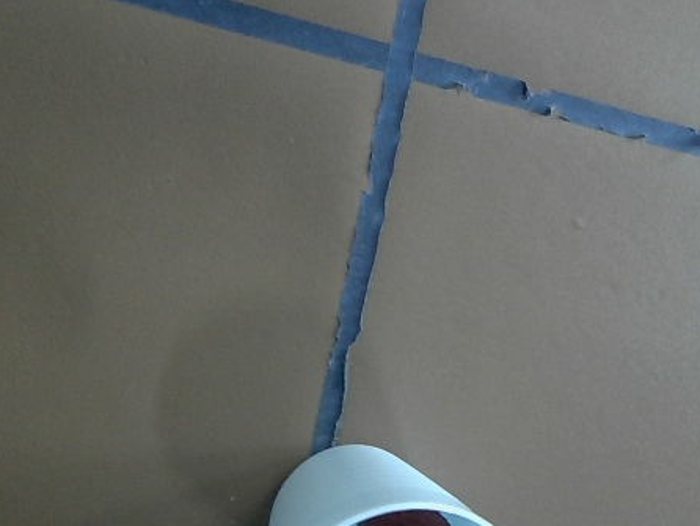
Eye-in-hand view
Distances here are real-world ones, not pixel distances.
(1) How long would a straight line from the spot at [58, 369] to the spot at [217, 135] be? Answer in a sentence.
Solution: My estimate is 9.3 cm.
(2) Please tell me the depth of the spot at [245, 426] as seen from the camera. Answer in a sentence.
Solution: I'd estimate 25.8 cm.
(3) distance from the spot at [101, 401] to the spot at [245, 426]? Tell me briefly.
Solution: Roughly 4.8 cm in a straight line.
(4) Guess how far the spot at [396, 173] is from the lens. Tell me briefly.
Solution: About 26.0 cm.
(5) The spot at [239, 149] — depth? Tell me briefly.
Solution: Looks like 25.1 cm.
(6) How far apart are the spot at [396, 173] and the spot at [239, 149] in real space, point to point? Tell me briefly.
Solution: approx 5.5 cm
